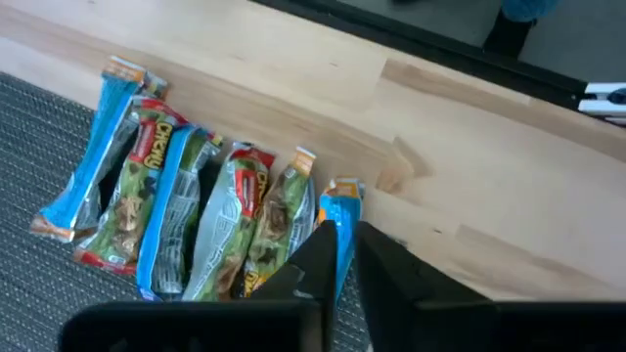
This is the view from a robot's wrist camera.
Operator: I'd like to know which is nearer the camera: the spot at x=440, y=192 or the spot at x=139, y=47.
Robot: The spot at x=440, y=192
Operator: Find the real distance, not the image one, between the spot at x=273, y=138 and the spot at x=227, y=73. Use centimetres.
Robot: 6.2 centimetres
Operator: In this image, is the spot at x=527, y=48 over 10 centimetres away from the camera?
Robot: Yep
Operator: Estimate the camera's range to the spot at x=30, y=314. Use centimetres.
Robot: 24.4 centimetres
